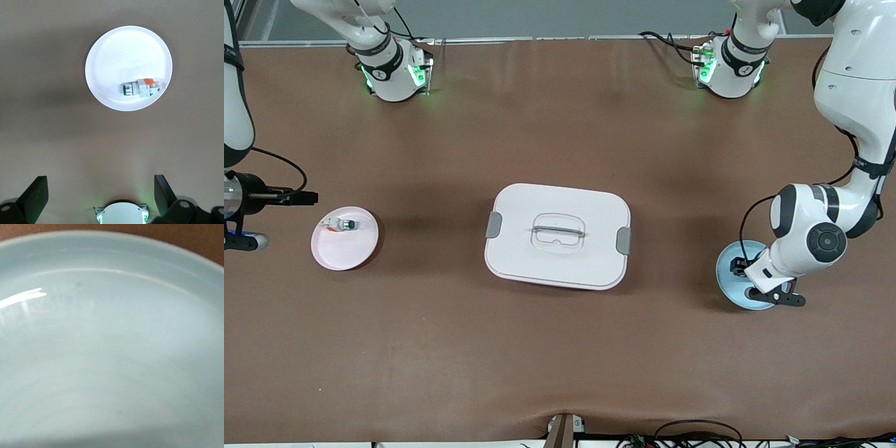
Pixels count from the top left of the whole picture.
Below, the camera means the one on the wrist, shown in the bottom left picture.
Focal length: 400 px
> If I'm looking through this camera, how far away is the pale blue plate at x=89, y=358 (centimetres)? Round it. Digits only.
14
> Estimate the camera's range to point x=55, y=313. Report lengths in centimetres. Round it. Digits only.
14
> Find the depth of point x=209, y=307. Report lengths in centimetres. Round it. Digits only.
13
